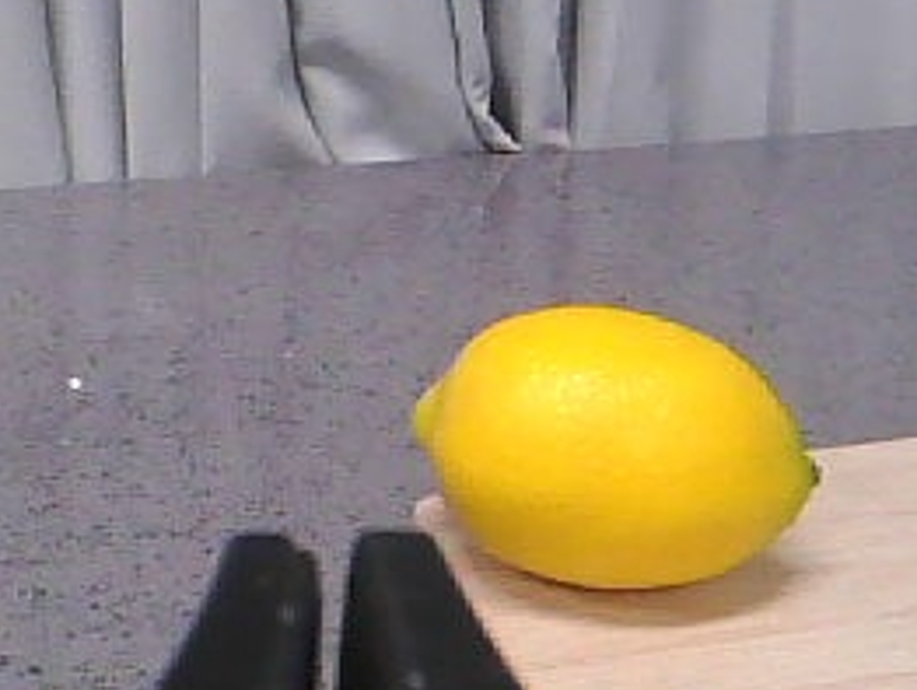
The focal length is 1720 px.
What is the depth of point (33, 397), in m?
0.549
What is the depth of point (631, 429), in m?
0.376
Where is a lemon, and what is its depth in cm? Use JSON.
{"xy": [607, 446], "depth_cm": 37.6}
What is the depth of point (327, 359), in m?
0.577
